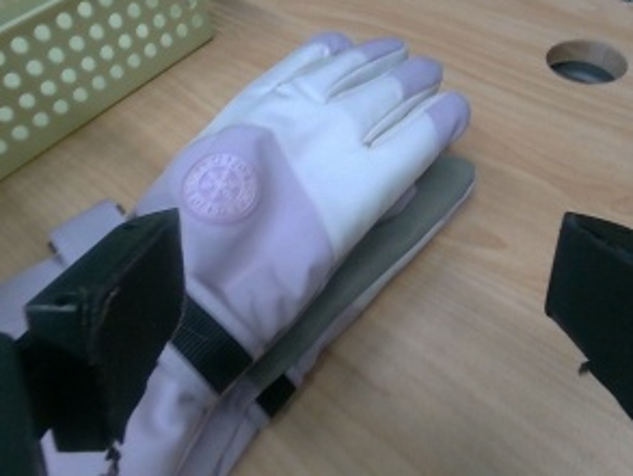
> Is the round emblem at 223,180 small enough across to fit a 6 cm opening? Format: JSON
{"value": true}
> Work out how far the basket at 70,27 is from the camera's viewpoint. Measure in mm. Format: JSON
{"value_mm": 286}
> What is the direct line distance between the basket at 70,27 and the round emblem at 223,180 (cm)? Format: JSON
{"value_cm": 19.0}
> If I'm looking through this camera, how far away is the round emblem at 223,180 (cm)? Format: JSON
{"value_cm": 17.7}
